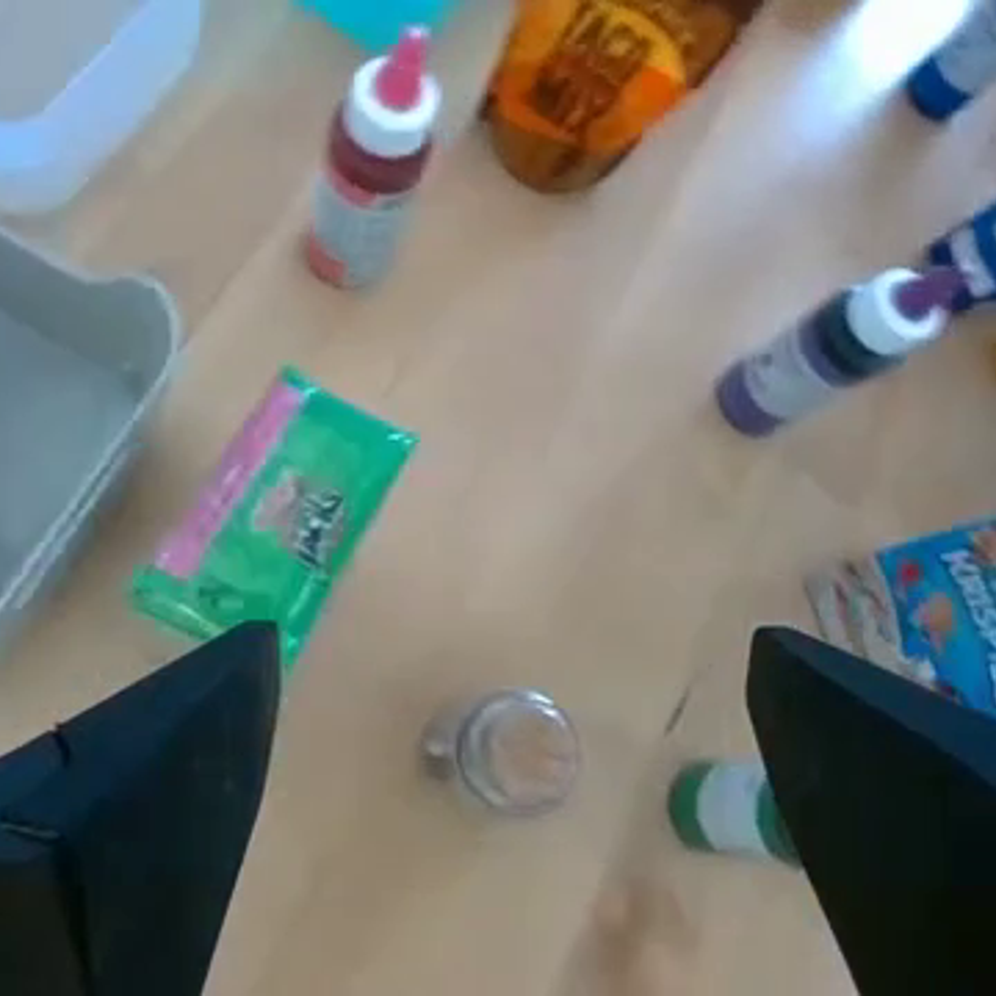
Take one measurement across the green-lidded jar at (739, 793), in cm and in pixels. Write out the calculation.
Actual span: about 3.0 cm
Opposite edges: (730, 850), (745, 762)
Span in pixels = sqrt((745 - 730)^2 + (850 - 762)^2) = 89 px
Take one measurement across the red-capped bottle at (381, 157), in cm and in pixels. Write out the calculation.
Actual span: about 3.2 cm
Opposite edges: (330, 144), (424, 168)
Span in pixels = sqrt((424 - 330)^2 + (168 - 144)^2) = 97 px
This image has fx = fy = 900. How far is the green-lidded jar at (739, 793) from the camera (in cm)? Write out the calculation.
Depth = focal length * actual span / span in pixels = 900 * 3.0 / 89 = 30.3 cm
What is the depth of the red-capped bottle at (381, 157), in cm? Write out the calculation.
Depth = focal length * actual span / span in pixels = 900 * 3.2 / 97 = 29.7 cm
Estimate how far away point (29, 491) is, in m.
0.311
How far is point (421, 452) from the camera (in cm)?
35.5
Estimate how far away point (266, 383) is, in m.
0.346
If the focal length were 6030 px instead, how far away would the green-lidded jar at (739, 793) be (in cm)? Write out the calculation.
Depth = focal length * actual span / span in pixels = 6030 * 3.0 / 89 = 203.3 cm
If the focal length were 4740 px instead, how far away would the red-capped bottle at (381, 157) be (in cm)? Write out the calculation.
Depth = focal length * actual span / span in pixels = 4740 * 3.2 / 97 = 156.4 cm
